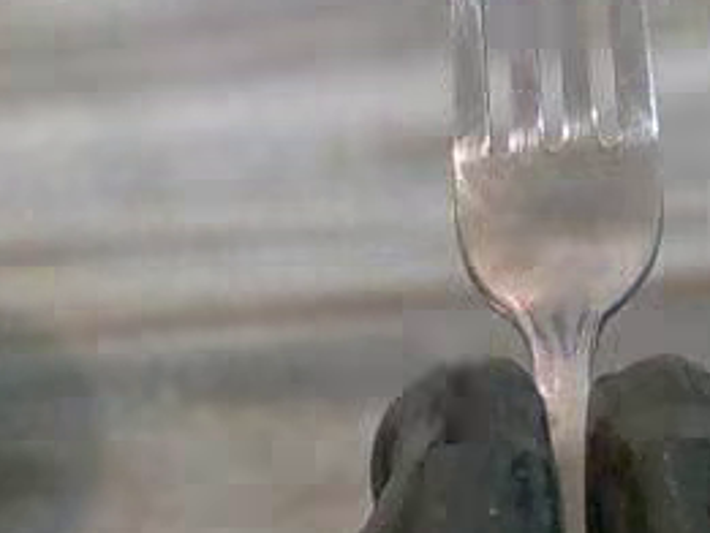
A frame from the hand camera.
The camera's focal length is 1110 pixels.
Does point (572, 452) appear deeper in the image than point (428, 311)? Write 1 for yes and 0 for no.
0
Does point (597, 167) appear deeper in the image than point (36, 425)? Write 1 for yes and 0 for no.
0
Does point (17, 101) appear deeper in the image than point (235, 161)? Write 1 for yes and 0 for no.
1
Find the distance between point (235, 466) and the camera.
19.0 cm.
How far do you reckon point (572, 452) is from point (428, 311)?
11.8 cm.
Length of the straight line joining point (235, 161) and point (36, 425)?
11.3 cm.
